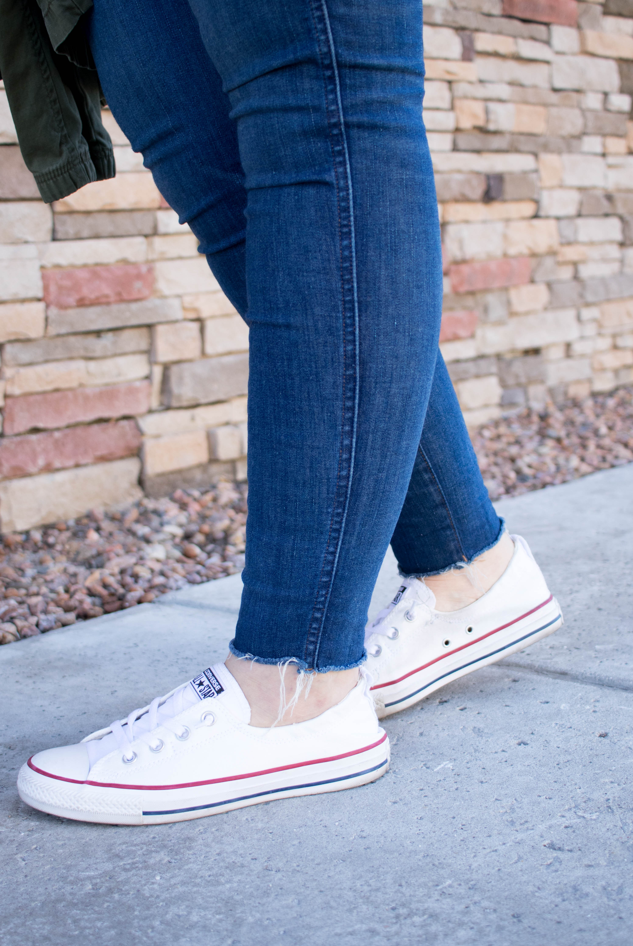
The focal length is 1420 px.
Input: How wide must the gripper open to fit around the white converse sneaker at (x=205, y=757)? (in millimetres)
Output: 94 millimetres
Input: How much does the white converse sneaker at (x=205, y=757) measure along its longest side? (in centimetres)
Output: 25.2 centimetres
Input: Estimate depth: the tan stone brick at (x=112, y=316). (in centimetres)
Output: 184.3 centimetres
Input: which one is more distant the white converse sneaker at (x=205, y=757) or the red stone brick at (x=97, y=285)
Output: the red stone brick
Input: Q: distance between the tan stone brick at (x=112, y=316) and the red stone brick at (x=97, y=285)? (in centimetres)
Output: 4.9 centimetres
